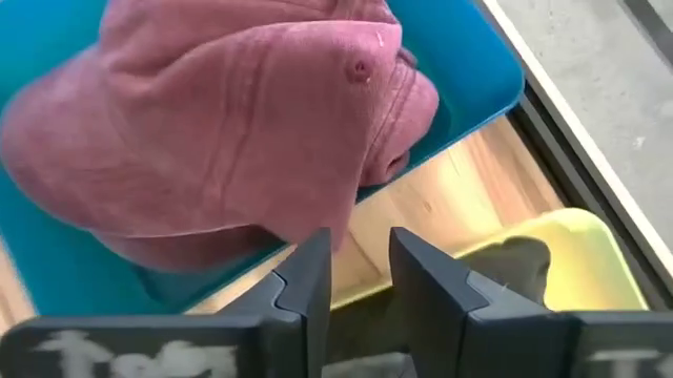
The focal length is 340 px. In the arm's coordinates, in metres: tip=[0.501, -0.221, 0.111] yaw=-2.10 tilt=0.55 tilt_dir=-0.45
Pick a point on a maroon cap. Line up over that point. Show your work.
Maroon cap: at (226, 126)
Going straight down, the gripper lands at: (360, 251)
Error right in the picture ≈ -0.054 m
Error up in the picture ≈ 0.046 m
Picture right, in the arm's axes = (cos(yaw), sin(yaw)) = (cos(-2.10), sin(-2.10)) = (-0.505, -0.863)
Picture up, in the arm's axes = (-sin(yaw), cos(yaw)) = (0.863, -0.505)
Move = error right × picture right + error up × picture up = -0.054 × (-0.505, -0.863) + 0.046 × (0.863, -0.505) = (0.067, 0.023) m
Target = tip + move = (0.501, -0.221) + (0.067, 0.023) = (0.568, -0.198) m
Distance to move = √(0.067² + 0.023²) = 0.071 m
Already lined up (within 0.02 m)? 0.071 ≥ 0.02, so no
